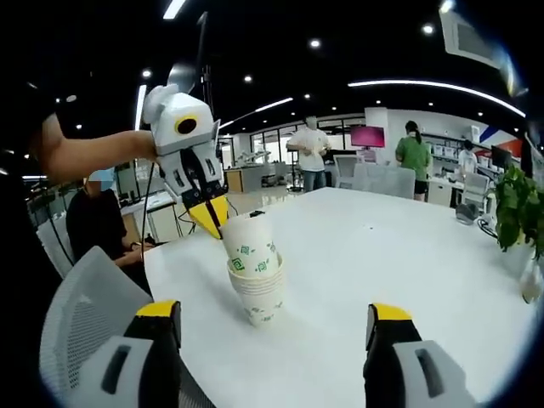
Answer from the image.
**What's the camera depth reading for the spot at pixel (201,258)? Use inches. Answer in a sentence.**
The spot at pixel (201,258) has a depth from the camera of 17.6 in.

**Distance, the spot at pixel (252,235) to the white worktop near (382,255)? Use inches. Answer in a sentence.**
The straight-line distance between the spot at pixel (252,235) and the white worktop near (382,255) is 14.3 in.

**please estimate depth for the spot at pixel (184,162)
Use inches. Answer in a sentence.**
In camera coordinates, the spot at pixel (184,162) has a depth of 8.4 in.

